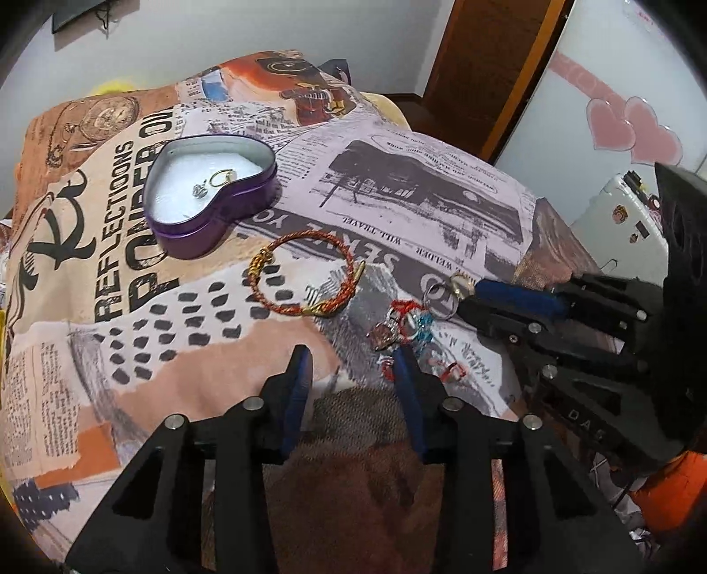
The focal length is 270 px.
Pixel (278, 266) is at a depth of 6.1 inches.
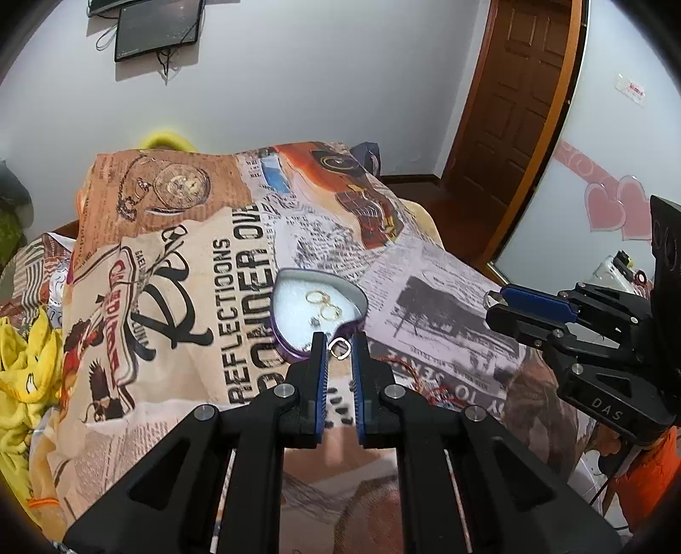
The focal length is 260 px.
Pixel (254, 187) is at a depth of 21.7 inches.
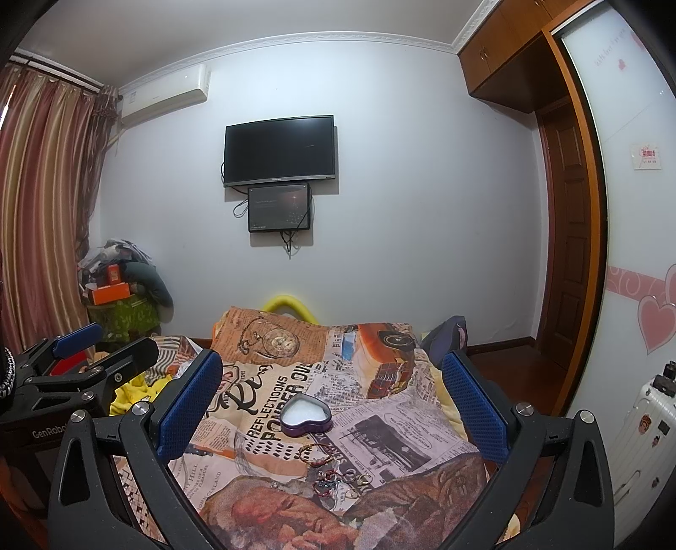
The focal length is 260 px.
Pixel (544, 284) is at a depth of 63.3 inches.
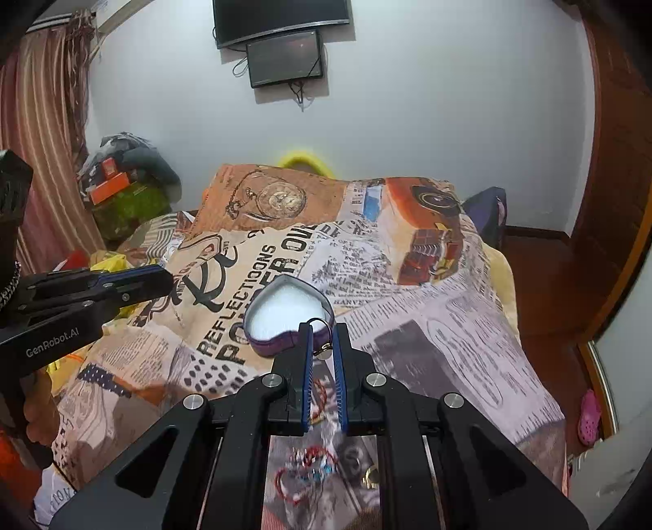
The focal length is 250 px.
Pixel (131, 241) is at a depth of 38.8 inches.
